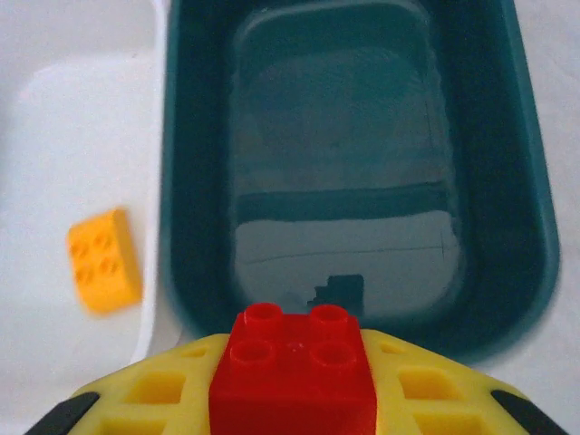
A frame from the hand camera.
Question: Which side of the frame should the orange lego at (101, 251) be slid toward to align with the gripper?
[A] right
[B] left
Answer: A

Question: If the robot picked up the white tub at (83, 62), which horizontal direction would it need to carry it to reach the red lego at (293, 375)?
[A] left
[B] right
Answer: B

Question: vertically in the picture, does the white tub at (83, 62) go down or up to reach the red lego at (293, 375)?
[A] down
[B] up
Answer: A

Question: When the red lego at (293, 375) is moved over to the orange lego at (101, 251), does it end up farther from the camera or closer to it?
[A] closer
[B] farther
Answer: B

